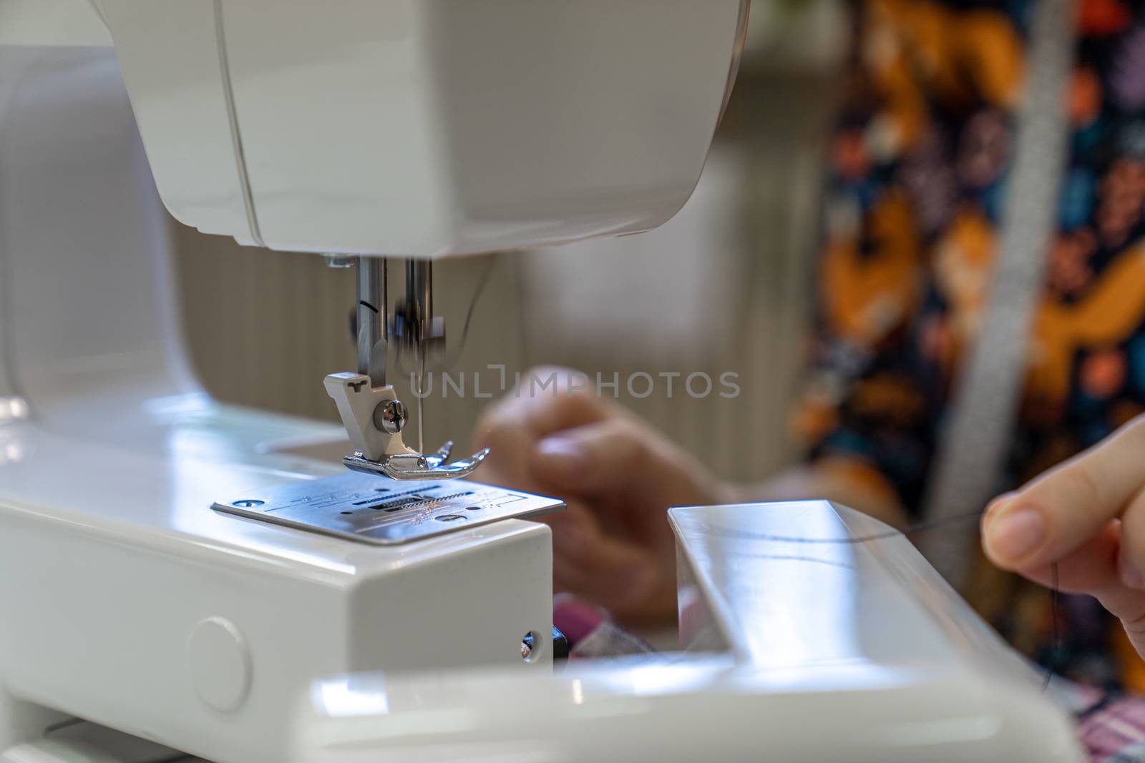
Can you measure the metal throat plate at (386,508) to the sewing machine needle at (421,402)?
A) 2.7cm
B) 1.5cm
A)
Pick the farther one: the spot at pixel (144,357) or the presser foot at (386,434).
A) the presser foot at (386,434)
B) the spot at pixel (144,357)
B)
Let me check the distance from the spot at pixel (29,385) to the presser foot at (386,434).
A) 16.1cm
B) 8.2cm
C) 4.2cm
A)
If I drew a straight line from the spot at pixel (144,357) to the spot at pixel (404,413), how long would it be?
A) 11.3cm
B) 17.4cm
B)
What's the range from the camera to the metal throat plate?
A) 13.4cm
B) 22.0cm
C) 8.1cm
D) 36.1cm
D)
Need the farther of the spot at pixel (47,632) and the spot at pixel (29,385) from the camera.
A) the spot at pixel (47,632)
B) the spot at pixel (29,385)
B)
